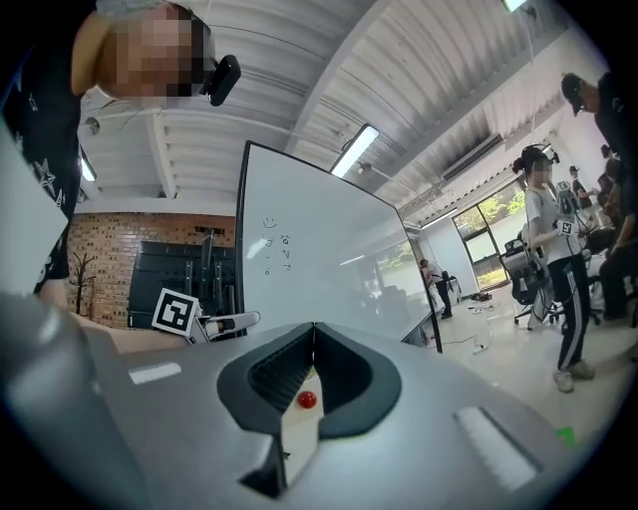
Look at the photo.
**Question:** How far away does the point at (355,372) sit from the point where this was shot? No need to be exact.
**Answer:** 64 millimeters.

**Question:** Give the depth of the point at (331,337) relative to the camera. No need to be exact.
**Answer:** 83 millimeters.

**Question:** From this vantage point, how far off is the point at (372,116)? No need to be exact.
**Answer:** 1208 millimeters.

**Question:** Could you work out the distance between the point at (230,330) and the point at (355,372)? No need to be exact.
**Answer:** 267 millimeters.

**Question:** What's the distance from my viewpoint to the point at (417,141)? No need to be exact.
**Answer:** 1480 millimeters.

